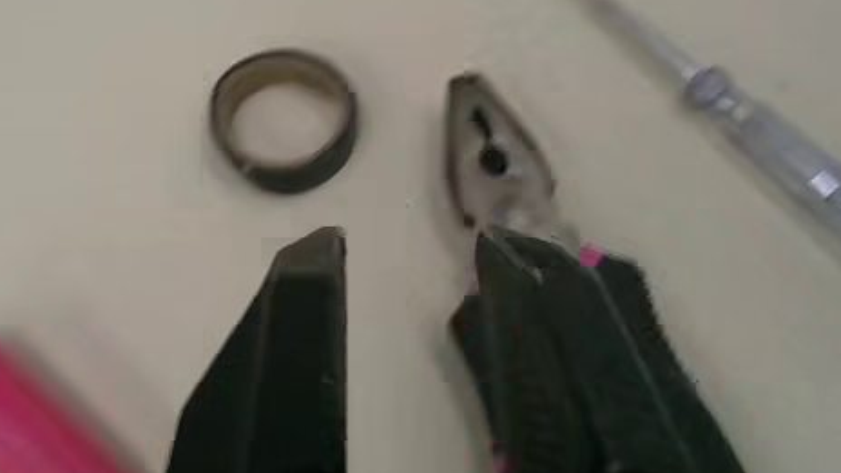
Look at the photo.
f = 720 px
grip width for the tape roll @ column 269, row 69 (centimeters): 4.2
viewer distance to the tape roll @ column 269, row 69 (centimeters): 21.4
